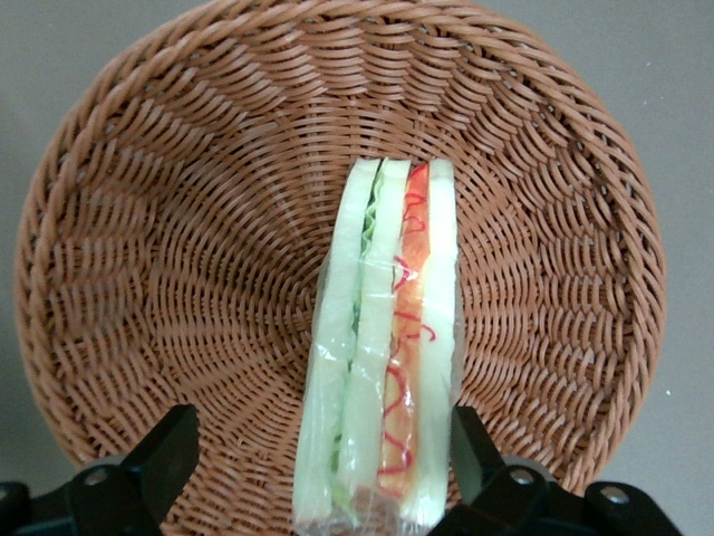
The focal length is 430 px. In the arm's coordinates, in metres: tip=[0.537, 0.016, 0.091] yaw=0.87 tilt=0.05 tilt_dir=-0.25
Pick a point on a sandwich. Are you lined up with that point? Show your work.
Sandwich: pixel (386, 346)
Spot straight below the gripper: (327, 412)
Gap right in the picture ≈ 0.022 m
Gap up in the picture ≈ 0.029 m
Picture right, in the arm's axes = (cos(yaw), sin(yaw)) = (cos(0.87), sin(0.87)) = (0.645, 0.764)
Picture up, in the arm's axes = (-sin(yaw), cos(yaw)) = (-0.764, 0.645)
Move = gap right × picture right + gap up × picture up = 0.022 × (0.645, 0.764) + 0.029 × (-0.764, 0.645) = (-0.008, 0.036) m
Target = tip + move = (0.537, 0.016) + (-0.008, 0.036) = (0.529, 0.052) m
Length of the move = √((-0.008)² + 0.036²) = 0.037 m
Lined up (within 0.02 m)? 0.037 ≥ 0.02, so no
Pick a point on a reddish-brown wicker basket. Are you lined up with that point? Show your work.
Reddish-brown wicker basket: pixel (169, 223)
Spot straight below the gripper: (327, 412)
Gap right in the picture ≈ -0.084 m
Gap up in the picture ≈ 0.064 m
Picture right, in the arm's axes = (cos(yaw), sin(yaw)) = (cos(0.87), sin(0.87)) = (0.645, 0.764)
Picture up, in the arm's axes = (-sin(yaw), cos(yaw)) = (-0.764, 0.645)
Move = gap right × picture right + gap up × picture up = -0.084 × (0.645, 0.764) + 0.064 × (-0.764, 0.645) = (-0.103, -0.023) m
Target = tip + move = (0.537, 0.016) + (-0.103, -0.023) = (0.434, -0.007) m
Length of the move = √((-0.103)² + (-0.023)²) = 0.106 m
Lined up (within 0.02 m)? 0.106 ≥ 0.02, so no
